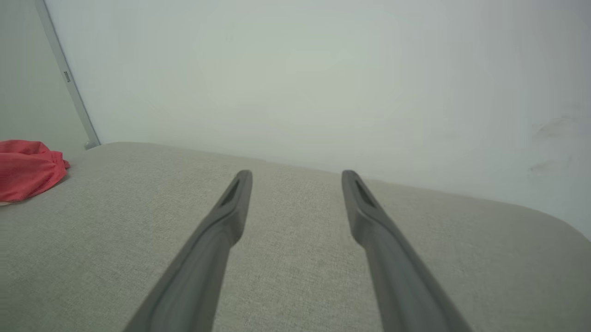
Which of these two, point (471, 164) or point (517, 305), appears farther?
point (471, 164)

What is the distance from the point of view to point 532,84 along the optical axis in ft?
1.41

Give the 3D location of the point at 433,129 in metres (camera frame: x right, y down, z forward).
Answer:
(0.327, -0.081, 0.524)

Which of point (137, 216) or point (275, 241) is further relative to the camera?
point (137, 216)

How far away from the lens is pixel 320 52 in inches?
20.74

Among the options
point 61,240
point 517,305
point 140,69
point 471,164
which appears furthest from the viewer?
point 140,69

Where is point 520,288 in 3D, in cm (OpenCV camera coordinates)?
(26.8, 14.9, 24.9)

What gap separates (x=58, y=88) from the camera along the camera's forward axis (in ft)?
2.50

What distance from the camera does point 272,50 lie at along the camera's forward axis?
0.56 metres

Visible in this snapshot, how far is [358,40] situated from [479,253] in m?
0.45

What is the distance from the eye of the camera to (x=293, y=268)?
10.49 inches

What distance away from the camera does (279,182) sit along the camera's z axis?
0.43 m

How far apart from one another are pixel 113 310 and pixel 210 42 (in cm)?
60.6

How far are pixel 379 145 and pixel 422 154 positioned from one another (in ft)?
0.35

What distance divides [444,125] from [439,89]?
0.09 metres

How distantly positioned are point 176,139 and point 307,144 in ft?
1.55

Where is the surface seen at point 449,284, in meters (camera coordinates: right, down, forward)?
(0.180, 0.140, 0.252)

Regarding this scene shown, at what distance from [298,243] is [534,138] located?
22.51 inches

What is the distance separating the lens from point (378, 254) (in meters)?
0.07

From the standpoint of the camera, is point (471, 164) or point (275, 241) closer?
point (275, 241)

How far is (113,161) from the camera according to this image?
50.1cm

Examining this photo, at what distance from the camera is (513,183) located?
0.52 metres

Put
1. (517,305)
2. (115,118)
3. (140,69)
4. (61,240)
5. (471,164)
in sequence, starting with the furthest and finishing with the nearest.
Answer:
(115,118) > (140,69) > (471,164) > (61,240) > (517,305)
